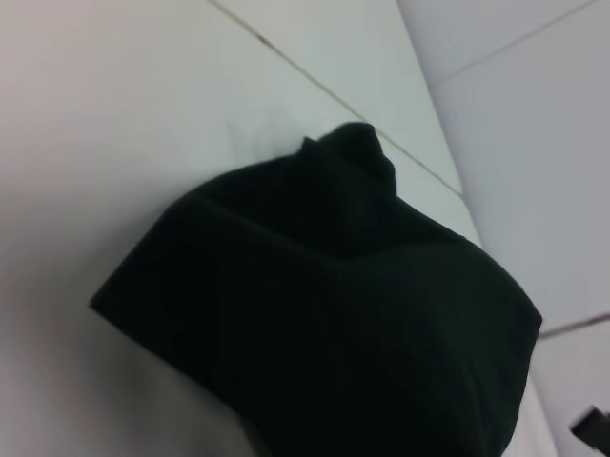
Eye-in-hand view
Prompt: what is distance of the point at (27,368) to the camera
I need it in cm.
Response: ~15.4 centimetres.

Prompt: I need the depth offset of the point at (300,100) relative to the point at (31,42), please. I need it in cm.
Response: ~19.5 centimetres.

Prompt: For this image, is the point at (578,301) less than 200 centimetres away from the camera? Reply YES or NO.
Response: YES.

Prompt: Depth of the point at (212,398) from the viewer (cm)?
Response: ~20.9 centimetres.

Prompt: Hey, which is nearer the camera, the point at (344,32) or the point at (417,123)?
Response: The point at (344,32).

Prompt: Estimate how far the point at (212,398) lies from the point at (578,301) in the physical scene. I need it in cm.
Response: ~57.2 centimetres.

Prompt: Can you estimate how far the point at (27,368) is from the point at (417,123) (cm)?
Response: ~59.0 centimetres.

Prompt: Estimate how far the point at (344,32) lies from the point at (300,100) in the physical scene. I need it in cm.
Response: ~18.8 centimetres.

